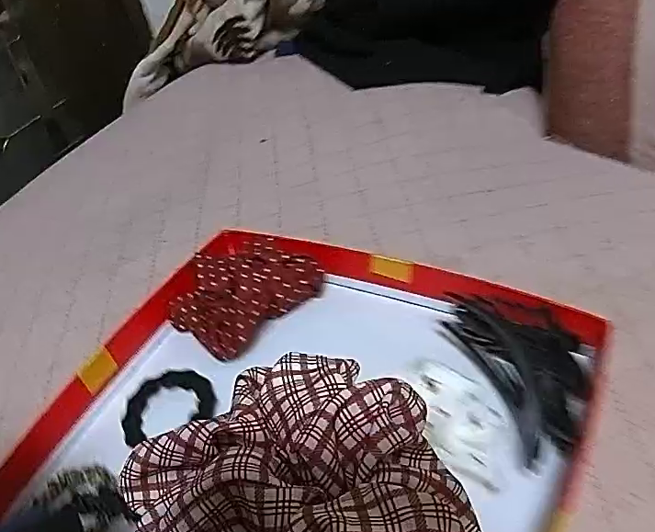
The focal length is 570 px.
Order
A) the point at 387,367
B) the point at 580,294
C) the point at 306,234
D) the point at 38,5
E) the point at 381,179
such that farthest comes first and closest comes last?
1. the point at 38,5
2. the point at 381,179
3. the point at 306,234
4. the point at 580,294
5. the point at 387,367

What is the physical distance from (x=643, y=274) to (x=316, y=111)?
0.37m

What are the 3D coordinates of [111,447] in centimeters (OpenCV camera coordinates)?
(-11.8, 9.5, 27.9)

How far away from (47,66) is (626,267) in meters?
1.04

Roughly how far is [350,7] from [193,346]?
513 millimetres

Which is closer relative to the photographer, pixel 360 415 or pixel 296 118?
pixel 360 415

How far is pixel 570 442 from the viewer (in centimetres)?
23.1

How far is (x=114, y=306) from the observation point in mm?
396

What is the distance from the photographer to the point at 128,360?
32.7 cm

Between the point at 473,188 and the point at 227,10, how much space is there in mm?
469

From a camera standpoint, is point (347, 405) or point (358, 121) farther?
point (358, 121)

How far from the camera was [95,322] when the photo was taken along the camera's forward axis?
38.7cm

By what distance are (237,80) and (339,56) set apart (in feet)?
0.45

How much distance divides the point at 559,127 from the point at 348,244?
294 mm

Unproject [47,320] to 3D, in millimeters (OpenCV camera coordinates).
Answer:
(-217, 33, 402)

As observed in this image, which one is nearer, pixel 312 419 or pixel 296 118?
pixel 312 419

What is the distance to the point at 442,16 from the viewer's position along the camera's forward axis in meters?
0.59

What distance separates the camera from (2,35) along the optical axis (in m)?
0.87

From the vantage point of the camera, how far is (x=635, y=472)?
23.3 cm

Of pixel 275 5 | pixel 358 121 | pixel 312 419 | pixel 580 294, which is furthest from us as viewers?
pixel 275 5

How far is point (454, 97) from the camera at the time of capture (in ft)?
1.90

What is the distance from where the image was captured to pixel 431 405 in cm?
23.5

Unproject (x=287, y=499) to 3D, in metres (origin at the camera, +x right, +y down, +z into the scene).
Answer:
(-0.008, 0.046, 0.106)
